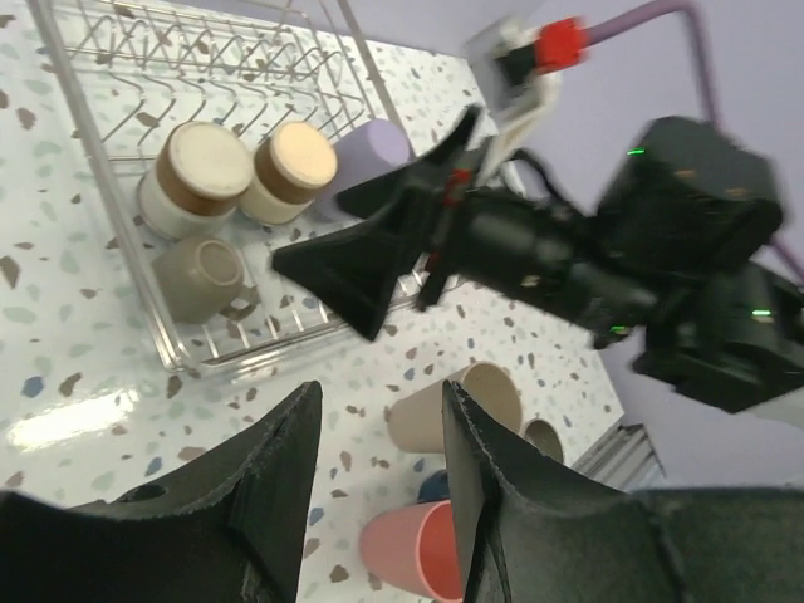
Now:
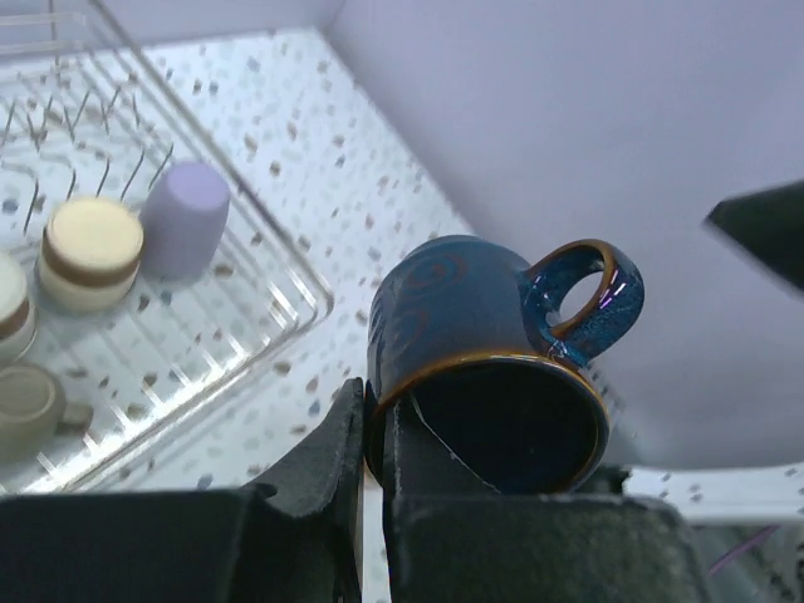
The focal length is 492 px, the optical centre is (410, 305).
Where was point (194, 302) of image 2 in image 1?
hidden
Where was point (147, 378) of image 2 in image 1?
[284, 299]
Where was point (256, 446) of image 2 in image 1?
[358, 388]
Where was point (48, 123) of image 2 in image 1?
[257, 69]
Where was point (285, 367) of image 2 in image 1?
[393, 330]
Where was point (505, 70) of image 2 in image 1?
[635, 133]
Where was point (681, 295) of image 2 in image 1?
hidden
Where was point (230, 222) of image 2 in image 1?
hidden
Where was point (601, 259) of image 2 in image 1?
moved
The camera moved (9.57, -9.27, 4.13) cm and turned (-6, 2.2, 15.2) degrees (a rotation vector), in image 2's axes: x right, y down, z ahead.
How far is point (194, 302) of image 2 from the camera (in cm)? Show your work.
Same point in image 1: hidden, so can't triangulate
Depth ≈ 51.3 cm
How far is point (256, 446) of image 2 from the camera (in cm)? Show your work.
Same point in image 1: (358, 388)
Lens distortion: small
With the camera's turn undone = (358, 388) rotated by (6, -2.2, -15.2) degrees = (356, 350)
Disparity in x = 356 - 256 = 100 px
Pixels from centre = 356 - 410 = -54 px
Depth = (focal length * move right - pixels from centre * move ahead) / disparity = (492 * 9.57 - (-54) * 4.13) / 100 = (4708.44 - (-223.02)) / 100 = 4931.46 / 100 = 49.3 cm
